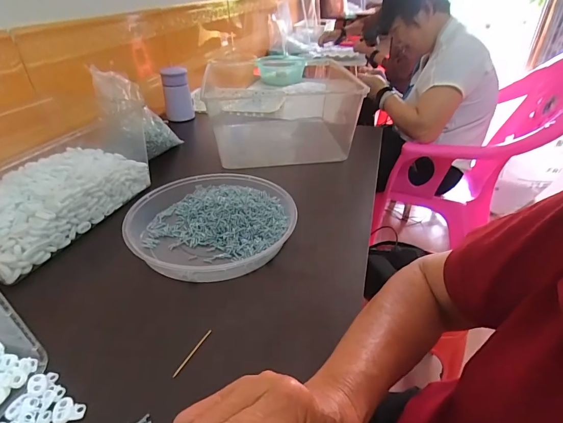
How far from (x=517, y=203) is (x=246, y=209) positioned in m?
1.889

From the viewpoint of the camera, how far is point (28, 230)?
1.460ft

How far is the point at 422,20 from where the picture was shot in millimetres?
1108

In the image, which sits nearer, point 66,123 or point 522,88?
point 66,123

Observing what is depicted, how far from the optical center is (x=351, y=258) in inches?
19.19

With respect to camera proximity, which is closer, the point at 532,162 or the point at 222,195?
the point at 222,195

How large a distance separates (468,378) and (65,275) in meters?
0.477

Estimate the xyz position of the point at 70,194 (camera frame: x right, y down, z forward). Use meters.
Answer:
(-0.290, -0.023, 0.480)

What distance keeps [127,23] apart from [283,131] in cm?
44.4

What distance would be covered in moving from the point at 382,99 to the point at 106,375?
1.167 meters

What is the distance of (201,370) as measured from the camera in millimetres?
336

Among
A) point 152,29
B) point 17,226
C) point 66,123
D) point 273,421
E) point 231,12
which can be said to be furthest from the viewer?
point 231,12

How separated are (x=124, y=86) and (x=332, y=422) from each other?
0.684 metres

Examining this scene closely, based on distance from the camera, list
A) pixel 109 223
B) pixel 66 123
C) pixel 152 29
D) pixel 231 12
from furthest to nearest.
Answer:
pixel 231 12 → pixel 152 29 → pixel 66 123 → pixel 109 223

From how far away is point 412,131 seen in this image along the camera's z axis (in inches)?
46.97

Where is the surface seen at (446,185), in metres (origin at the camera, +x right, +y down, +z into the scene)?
(0.582, -0.091, 1.232)

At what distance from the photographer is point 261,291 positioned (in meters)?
0.427

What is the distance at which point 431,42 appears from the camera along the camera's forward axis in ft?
3.790

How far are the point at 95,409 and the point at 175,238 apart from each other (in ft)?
0.780

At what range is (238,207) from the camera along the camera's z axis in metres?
0.512

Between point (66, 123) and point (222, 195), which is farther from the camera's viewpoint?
point (66, 123)

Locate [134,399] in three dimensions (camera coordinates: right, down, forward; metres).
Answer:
(-0.131, 0.168, 0.313)

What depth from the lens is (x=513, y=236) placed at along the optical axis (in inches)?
10.44
